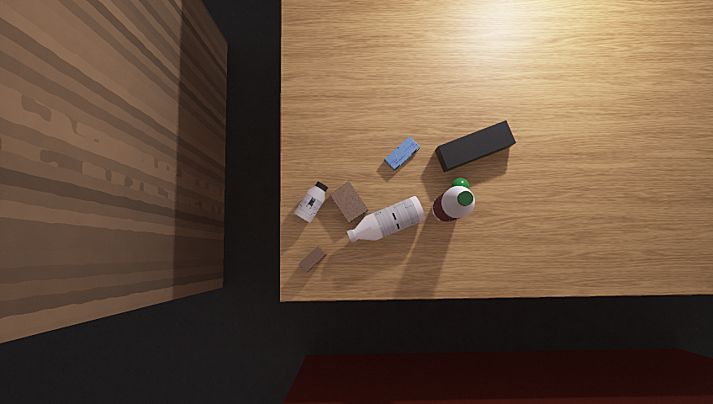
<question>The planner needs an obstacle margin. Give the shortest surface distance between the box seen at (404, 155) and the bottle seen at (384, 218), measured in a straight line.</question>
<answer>8 centimetres</answer>
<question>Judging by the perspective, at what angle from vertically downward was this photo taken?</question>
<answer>7 degrees</answer>
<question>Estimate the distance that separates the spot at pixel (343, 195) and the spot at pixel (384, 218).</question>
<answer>12 centimetres</answer>
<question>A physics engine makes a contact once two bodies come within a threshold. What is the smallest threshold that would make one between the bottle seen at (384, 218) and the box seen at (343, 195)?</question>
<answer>1 centimetre</answer>
